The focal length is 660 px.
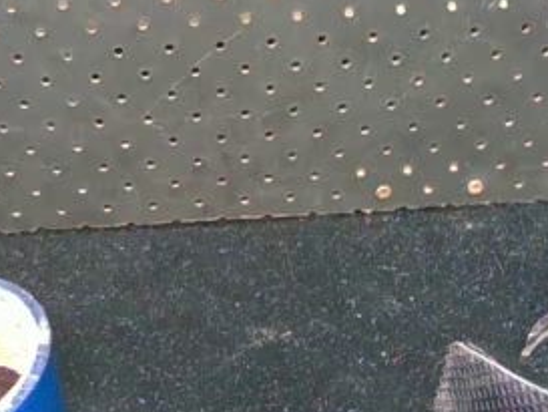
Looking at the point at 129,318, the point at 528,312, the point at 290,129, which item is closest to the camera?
the point at 129,318

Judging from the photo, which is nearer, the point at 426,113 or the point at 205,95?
the point at 205,95

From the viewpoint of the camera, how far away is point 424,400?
0.29 m

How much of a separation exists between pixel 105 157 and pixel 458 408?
0.900ft

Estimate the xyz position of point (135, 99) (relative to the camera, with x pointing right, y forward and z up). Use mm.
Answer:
(-72, 332, 55)

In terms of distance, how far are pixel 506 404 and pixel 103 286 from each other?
262mm

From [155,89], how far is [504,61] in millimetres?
178

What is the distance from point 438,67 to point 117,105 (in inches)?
6.49

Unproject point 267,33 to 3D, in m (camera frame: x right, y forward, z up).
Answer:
(-0.004, 0.328, 0.086)

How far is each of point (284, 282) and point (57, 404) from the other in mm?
133

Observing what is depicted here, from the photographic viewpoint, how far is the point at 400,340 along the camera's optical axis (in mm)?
313

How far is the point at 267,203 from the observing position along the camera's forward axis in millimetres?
376

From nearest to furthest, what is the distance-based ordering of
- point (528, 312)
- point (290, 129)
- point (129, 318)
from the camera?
point (129, 318) → point (528, 312) → point (290, 129)

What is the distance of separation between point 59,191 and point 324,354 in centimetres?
16.3

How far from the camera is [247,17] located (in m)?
0.32

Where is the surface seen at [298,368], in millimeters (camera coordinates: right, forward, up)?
(8, 295, -69)

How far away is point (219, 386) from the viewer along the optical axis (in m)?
0.28

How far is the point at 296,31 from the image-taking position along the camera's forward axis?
0.33m

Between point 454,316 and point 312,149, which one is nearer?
point 454,316

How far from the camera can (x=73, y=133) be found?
336 millimetres

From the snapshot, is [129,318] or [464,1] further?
[464,1]

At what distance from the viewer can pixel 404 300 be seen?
336mm

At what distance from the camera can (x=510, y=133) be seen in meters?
0.38
